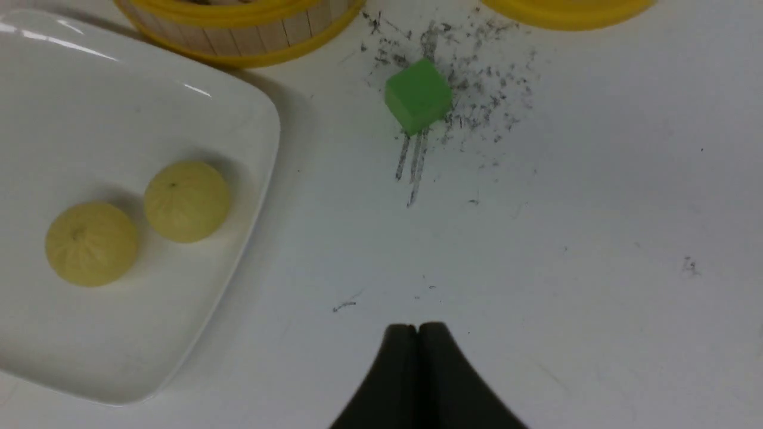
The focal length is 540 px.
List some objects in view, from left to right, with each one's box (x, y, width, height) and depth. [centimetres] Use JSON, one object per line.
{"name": "white tray", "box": [0, 10, 280, 395], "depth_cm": 40.0}
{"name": "yellow round object", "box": [45, 201, 93, 86], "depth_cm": 34.1}
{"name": "yellow round object", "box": [144, 161, 87, 82], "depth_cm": 34.7}
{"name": "green cube", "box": [385, 59, 67, 76], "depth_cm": 37.9}

